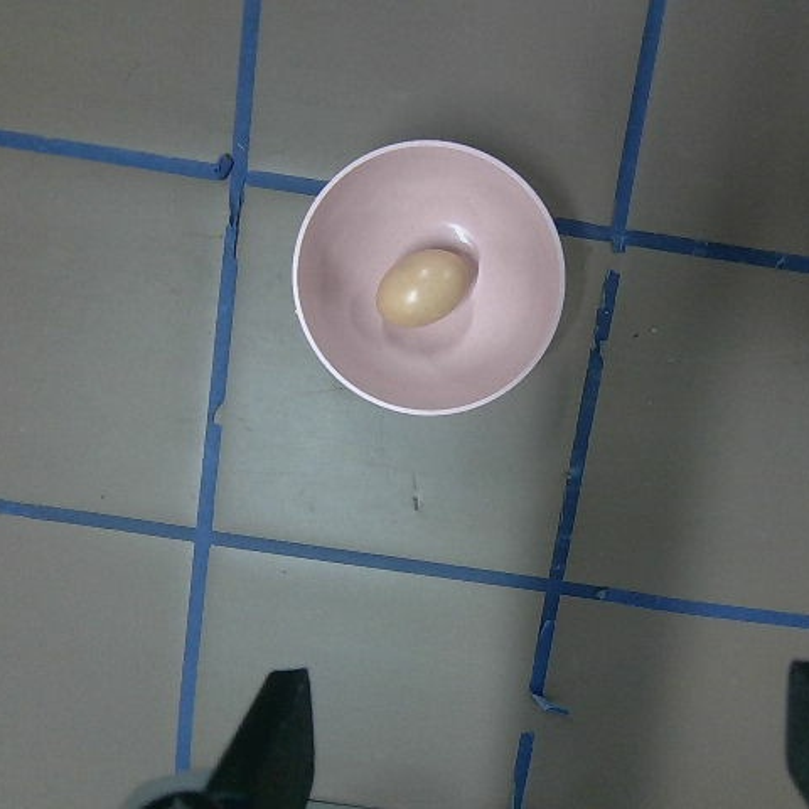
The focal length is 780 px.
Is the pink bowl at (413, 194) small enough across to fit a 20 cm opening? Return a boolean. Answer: True
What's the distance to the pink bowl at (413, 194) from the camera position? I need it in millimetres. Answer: ~465 mm.
